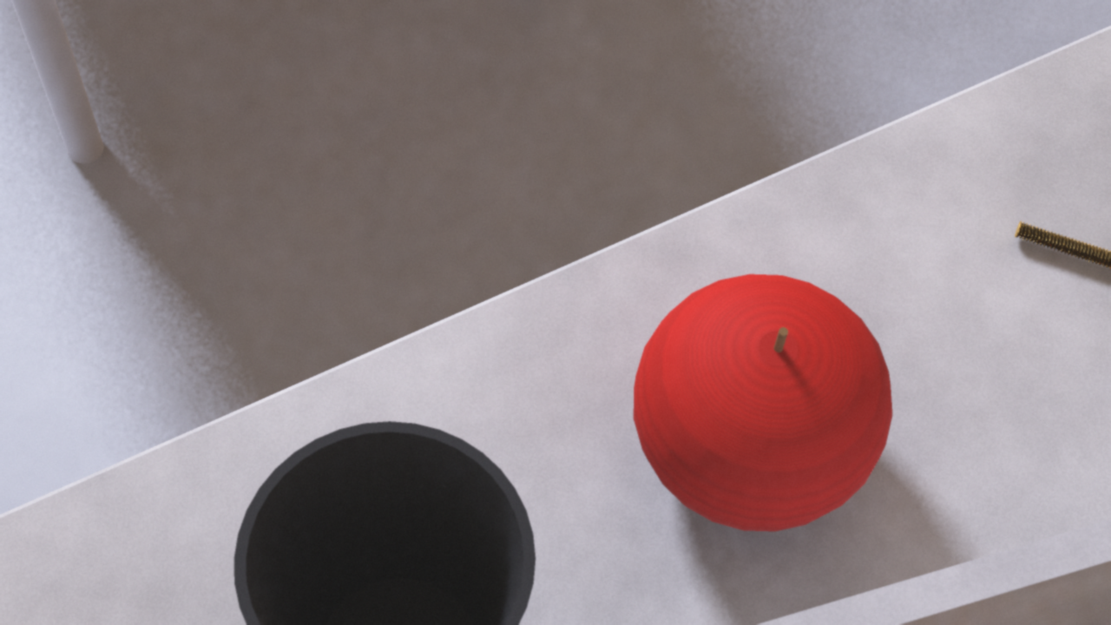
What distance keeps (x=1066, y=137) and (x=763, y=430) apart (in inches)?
7.64

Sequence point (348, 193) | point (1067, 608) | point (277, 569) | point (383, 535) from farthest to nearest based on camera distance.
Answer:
1. point (348, 193)
2. point (383, 535)
3. point (277, 569)
4. point (1067, 608)

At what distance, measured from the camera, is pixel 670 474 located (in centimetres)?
52.4

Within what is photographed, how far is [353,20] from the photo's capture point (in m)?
1.50

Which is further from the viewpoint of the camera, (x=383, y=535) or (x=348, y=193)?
(x=348, y=193)

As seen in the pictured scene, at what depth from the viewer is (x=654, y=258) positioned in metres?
0.60

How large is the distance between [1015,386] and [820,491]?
0.339ft

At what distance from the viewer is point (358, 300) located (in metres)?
1.38

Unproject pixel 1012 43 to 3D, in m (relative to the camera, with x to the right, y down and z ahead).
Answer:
(0.374, -0.220, 1.513)

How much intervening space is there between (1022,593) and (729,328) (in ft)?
0.39

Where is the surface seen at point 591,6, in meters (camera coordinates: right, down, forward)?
(0.030, -0.251, 1.517)

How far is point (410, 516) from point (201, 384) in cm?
86.1

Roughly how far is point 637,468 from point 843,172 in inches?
5.11

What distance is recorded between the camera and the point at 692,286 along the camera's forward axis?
597 millimetres

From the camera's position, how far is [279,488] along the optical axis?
473 mm

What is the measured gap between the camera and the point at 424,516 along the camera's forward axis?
512 mm

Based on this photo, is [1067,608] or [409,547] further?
[409,547]

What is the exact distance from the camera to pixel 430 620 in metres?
0.54

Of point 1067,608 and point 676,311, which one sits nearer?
point 1067,608

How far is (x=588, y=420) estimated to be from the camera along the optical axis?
0.57 metres

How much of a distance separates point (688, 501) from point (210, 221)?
940mm

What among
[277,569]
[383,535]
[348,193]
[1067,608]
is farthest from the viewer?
[348,193]

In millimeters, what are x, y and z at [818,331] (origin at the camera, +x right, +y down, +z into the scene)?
(73, 5, 514)
